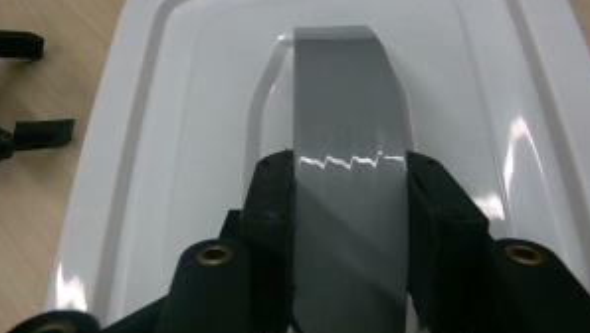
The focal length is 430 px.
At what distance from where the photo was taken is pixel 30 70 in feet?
1.21

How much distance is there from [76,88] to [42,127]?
0.06 metres

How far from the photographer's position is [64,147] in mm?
337

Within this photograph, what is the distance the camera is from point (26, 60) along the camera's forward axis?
0.37m

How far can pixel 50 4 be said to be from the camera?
0.39 m

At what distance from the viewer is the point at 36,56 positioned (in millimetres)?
364

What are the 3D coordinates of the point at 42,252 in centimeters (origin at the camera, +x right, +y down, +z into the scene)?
(-17.9, 6.1, 31.2)

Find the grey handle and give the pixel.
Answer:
(349, 157)

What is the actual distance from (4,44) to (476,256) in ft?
1.28

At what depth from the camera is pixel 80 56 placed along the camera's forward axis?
36.5cm

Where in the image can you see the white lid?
[187, 117]

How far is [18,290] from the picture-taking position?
305 mm

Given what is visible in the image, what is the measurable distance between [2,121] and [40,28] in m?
0.09

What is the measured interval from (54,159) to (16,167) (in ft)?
0.10

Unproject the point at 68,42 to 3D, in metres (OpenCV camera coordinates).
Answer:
(-0.195, -0.107, 0.372)

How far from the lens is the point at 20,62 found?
37.4cm
